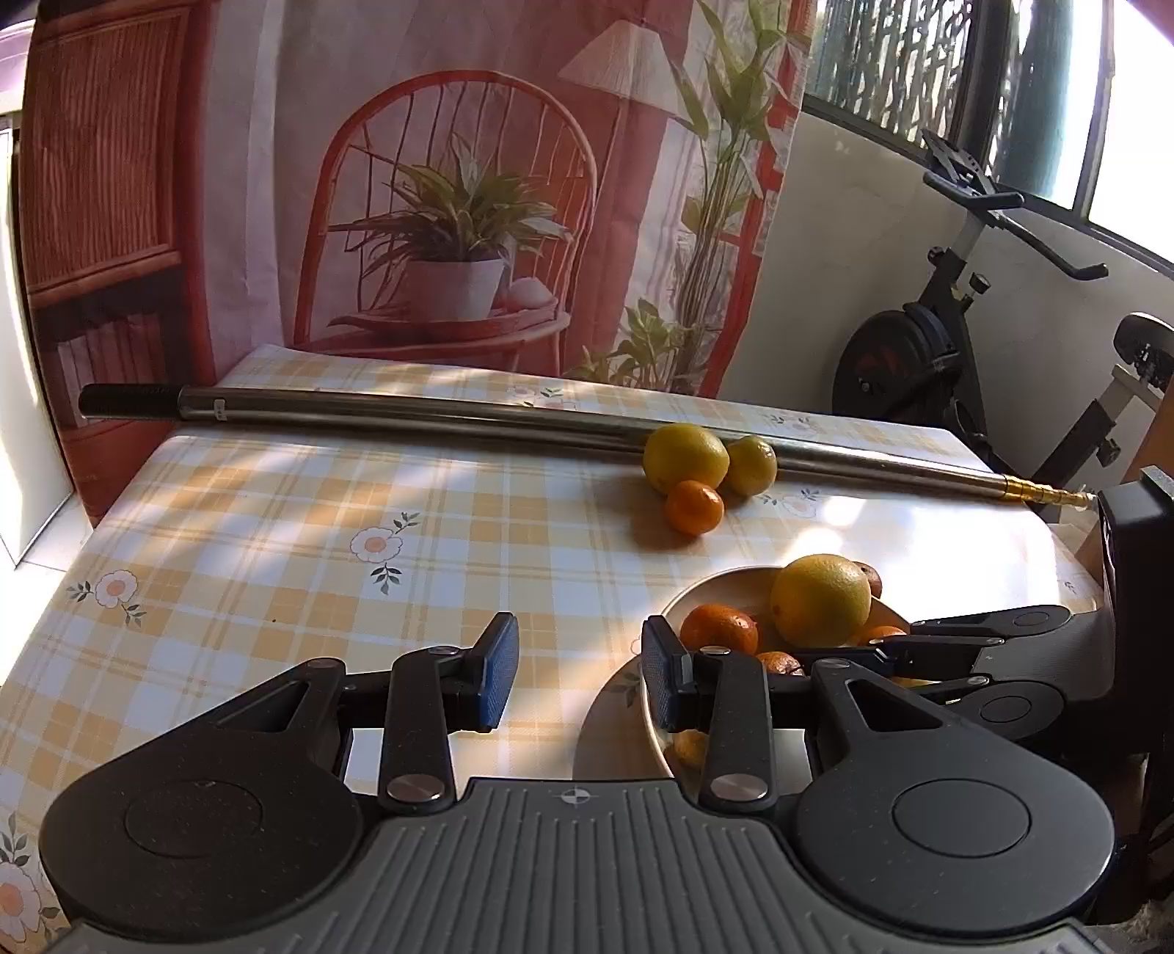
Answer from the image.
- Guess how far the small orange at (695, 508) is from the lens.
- 35.3 centimeters
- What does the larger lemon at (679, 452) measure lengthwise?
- 6.0 centimeters
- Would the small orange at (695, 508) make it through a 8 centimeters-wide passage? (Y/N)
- Y
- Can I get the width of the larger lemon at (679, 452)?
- 4.1 centimeters
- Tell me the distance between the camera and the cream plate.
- 30.4 centimeters
